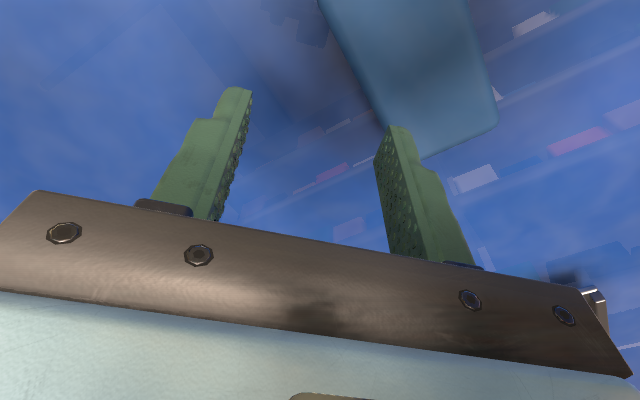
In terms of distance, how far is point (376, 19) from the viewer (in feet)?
0.57

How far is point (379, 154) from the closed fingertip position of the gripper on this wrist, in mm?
29

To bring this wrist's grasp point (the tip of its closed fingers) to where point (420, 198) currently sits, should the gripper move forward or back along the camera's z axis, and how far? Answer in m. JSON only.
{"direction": "back", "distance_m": 0.038}

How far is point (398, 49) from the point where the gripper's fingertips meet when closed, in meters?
0.07

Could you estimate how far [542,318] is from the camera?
0.225ft

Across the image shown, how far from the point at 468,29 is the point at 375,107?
6.0 centimetres

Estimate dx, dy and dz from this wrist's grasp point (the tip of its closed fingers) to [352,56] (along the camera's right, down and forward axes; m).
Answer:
(0.018, -0.045, 0.036)

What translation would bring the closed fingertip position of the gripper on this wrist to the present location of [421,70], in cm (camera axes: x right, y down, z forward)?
(5.5, -3.9, 3.9)

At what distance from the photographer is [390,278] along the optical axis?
2.61 inches

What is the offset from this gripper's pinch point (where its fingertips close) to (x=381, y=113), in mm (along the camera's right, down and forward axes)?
(37, -20, 57)

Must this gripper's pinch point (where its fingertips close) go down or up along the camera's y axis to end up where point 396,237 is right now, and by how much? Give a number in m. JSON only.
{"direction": "down", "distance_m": 0.043}

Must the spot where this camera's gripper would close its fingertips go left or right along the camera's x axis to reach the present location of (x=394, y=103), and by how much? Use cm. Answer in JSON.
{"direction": "right", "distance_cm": 4.4}

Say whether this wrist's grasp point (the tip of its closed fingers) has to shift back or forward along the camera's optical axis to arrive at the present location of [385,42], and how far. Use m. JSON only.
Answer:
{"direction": "forward", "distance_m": 0.030}

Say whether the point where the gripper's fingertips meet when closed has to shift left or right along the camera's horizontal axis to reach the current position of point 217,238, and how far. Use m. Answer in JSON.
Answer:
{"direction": "left", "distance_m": 0.017}

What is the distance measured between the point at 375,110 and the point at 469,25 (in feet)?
0.20

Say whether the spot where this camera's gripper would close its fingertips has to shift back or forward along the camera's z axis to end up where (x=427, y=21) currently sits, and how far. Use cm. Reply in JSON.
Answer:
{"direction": "forward", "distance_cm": 2.4}

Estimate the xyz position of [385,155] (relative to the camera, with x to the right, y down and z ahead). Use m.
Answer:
(0.026, -0.018, 0.142)

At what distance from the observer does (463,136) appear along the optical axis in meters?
0.21

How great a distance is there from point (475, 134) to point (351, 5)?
106mm

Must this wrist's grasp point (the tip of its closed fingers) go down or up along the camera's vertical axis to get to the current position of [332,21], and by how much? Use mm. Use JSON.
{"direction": "up", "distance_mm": 58}
